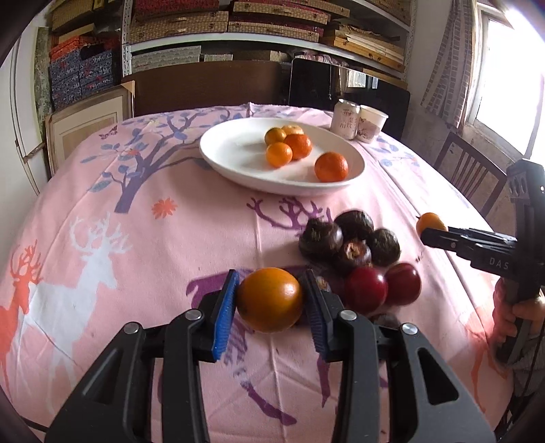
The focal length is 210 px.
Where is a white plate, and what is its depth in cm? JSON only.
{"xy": [233, 147], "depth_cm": 32.8}
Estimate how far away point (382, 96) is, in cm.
108.0
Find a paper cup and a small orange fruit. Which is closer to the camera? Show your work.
Paper cup: at (373, 119), depth ≈ 40.3 cm
Small orange fruit: at (279, 154), depth ≈ 27.8 cm
Comparison: 27.8 < 40.3
Closer to the camera: small orange fruit
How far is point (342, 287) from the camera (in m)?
0.176
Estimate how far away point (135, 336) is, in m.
0.060
